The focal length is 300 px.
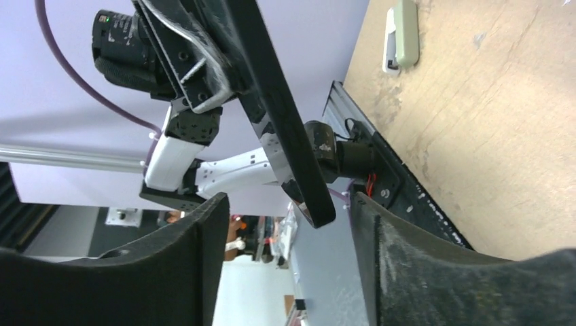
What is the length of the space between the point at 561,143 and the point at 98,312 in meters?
0.31

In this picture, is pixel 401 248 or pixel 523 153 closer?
pixel 401 248

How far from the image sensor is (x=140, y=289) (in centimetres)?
6.2

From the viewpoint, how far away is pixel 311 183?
12.4cm

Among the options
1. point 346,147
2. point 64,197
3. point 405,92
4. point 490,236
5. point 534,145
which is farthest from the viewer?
point 64,197

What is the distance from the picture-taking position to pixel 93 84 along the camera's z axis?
0.65m

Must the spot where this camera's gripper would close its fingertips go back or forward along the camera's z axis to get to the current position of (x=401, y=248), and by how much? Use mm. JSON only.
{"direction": "back", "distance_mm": 69}

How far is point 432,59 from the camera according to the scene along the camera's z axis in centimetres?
39.4

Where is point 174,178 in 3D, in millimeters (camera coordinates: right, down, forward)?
(-194, 18, 479)

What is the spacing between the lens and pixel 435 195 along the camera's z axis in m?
0.37

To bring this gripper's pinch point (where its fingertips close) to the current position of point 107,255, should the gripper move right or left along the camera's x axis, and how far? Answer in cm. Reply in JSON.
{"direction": "left", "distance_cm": 4.4}

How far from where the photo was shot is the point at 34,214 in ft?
10.19

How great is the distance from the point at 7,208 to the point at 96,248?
8.948ft

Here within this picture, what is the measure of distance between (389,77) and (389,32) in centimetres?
7.3

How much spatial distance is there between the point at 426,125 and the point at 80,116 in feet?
2.44

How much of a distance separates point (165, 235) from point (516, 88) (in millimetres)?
324

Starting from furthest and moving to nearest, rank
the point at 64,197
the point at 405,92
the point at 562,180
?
the point at 64,197 → the point at 405,92 → the point at 562,180

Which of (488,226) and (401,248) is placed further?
(488,226)

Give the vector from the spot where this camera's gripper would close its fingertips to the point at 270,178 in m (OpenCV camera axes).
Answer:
(-0.037, 0.003, 0.345)

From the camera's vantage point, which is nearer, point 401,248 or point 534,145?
point 401,248

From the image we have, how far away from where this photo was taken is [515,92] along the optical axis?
0.28 metres

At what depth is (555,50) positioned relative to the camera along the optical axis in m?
0.24

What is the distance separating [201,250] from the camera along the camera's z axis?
0.332 feet

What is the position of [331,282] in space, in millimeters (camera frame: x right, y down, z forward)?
(83, 254, 652)

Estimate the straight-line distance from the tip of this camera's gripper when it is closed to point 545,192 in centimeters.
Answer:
23.1

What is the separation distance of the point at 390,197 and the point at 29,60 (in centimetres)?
75.7

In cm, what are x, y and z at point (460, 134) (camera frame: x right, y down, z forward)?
(19.1, -3.9, 33.5)
